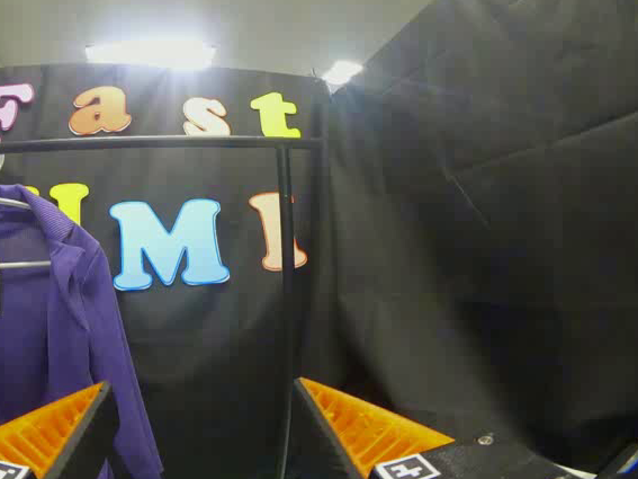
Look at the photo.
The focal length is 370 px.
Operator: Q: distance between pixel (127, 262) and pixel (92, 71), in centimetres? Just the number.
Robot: 83.3
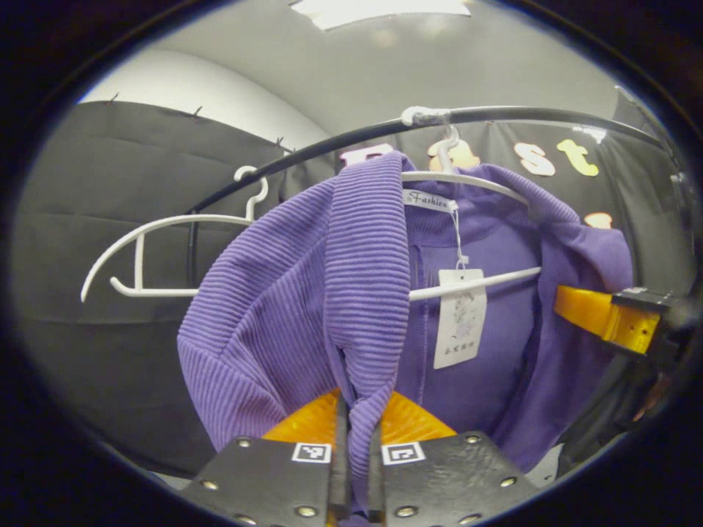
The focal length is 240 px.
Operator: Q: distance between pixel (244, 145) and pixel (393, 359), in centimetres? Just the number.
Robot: 161.6
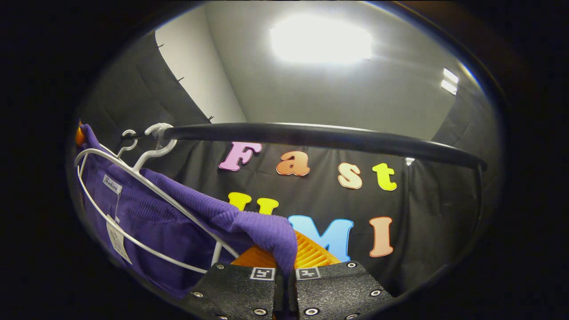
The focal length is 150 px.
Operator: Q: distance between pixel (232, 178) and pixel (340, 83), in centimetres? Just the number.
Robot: 178.2
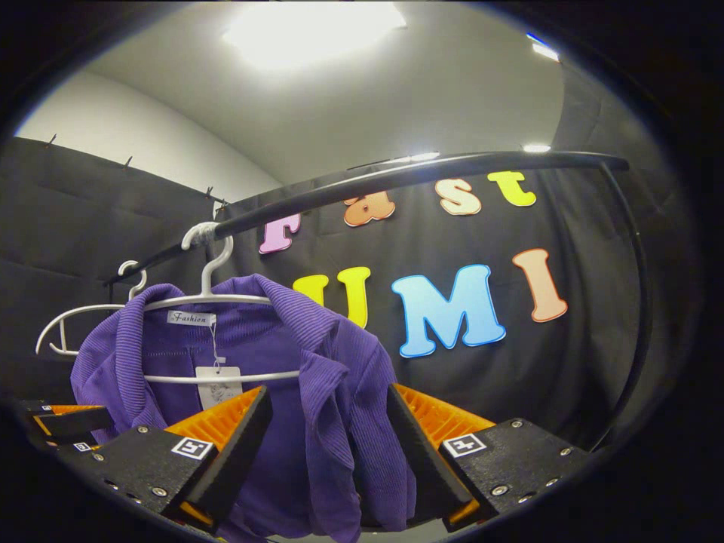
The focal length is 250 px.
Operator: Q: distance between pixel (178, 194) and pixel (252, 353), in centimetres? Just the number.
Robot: 133.7
